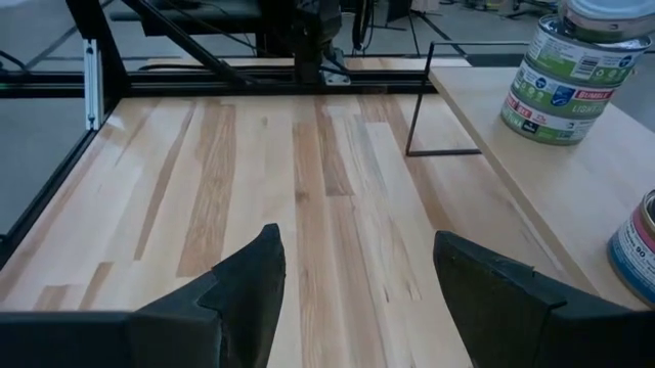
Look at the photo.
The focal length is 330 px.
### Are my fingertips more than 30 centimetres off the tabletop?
no

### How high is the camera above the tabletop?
It's 32.9 centimetres up.

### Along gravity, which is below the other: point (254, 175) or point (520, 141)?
It's point (254, 175).

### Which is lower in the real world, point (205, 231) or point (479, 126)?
Point (205, 231) is lower.

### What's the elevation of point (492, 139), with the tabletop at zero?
It's 14.8 centimetres up.

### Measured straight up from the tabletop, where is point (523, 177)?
It's 14.7 centimetres up.

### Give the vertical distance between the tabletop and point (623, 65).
It's 23.0 centimetres up.

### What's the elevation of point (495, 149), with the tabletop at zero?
It's 14.7 centimetres up.

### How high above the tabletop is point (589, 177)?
It's 14.7 centimetres up.

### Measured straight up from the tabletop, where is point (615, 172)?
Its height is 14.8 centimetres.

